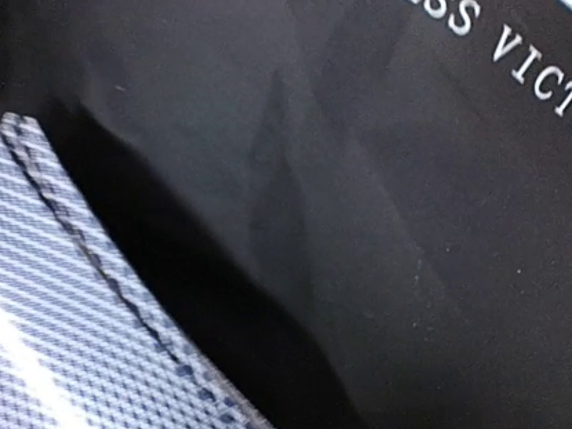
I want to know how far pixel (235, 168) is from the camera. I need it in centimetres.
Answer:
10.2 cm
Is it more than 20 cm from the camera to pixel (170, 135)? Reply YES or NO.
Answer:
NO
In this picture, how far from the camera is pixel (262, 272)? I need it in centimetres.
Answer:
10.1 cm
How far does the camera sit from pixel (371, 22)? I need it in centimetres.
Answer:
9.4 cm
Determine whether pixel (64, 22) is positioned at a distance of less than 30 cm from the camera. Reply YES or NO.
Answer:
YES
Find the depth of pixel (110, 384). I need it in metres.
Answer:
0.089 m
